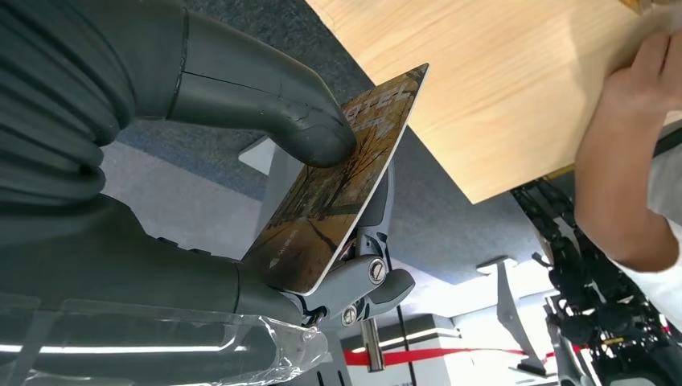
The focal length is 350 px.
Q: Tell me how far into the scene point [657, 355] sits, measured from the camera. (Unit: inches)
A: Maybe 48.0 inches.
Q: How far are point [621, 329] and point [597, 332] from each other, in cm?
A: About 8.7 centimeters.
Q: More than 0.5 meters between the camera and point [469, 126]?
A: no
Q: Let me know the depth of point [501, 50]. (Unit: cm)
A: 30.3 centimeters, roughly.
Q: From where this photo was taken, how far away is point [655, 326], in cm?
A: Estimated at 126.7 centimeters.
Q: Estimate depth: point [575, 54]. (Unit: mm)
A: Maybe 318 millimeters.
